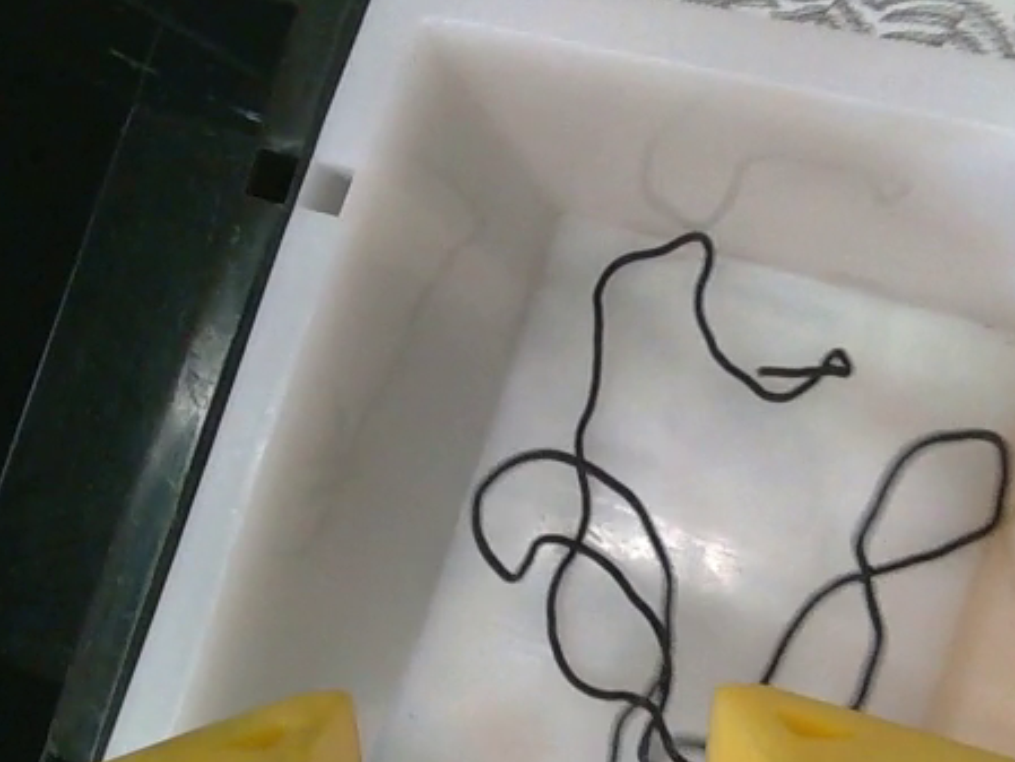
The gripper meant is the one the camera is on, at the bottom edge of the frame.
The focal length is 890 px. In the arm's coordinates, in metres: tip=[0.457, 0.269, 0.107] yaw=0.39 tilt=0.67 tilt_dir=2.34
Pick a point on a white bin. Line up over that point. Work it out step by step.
White bin: pixel (1004, 234)
Where the gripper would land: (649, 646)
Error right in the image ≈ 0.058 m
Error up in the image ≈ 0.059 m
Image right, in the arm's axes = (cos(yaw), sin(yaw)) = (cos(0.39), sin(0.39)) = (0.925, 0.380)
Image up, in the arm's axes = (-sin(yaw), cos(yaw)) = (-0.380, 0.925)
Move = error right × image right + error up × image up = 0.058 × (0.925, 0.380) + 0.059 × (-0.380, 0.925) = (0.031, 0.077) m
Target = tip + move = (0.457, 0.269) + (0.031, 0.077) = (0.488, 0.346) m
Length of the move = √(0.031² + 0.077²) = 0.083 m
Lined up before moving (within 0.02 m)? 0.083 ≥ 0.02, so no
